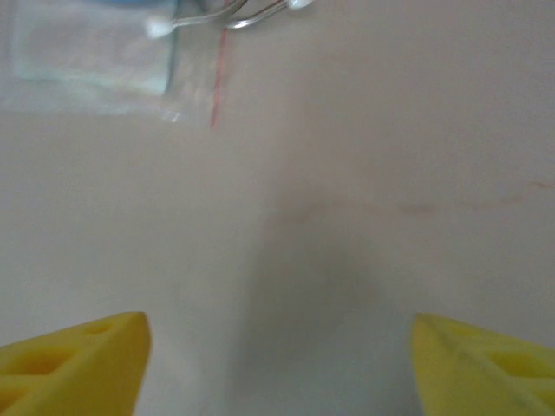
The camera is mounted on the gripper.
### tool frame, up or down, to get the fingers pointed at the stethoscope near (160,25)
up

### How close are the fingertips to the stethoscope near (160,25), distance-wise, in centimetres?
15.2 cm

